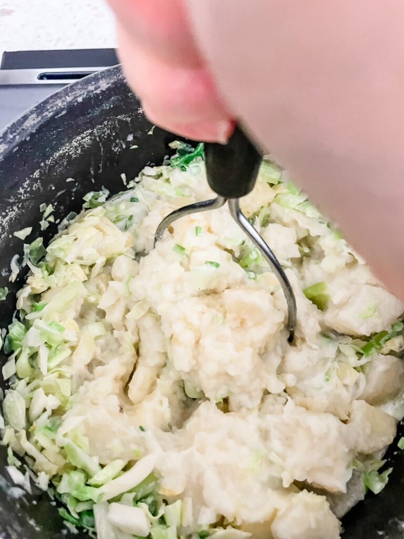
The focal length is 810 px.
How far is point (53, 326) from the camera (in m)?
0.424
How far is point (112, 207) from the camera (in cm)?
48.0
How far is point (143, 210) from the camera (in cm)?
48.4
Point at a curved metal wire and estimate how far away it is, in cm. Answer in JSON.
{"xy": [269, 260], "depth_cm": 40.6}
